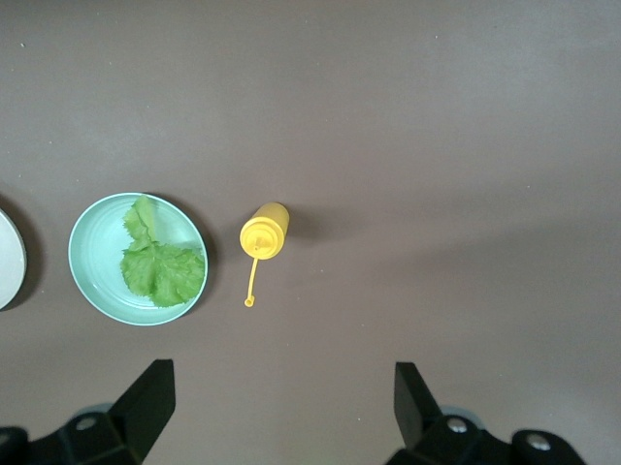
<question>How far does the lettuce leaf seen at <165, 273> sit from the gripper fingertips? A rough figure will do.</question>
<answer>Something like 44 cm.</answer>
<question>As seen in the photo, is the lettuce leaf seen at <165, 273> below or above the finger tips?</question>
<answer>The lettuce leaf seen at <165, 273> appears above the finger tips in the photo.</answer>
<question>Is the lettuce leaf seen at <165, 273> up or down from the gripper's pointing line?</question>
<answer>Go down.</answer>
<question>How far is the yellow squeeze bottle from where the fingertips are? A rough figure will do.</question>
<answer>25 cm, roughly.</answer>
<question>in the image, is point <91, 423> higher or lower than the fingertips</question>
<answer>In the image, point <91, 423> appears lower than the fingertips.</answer>
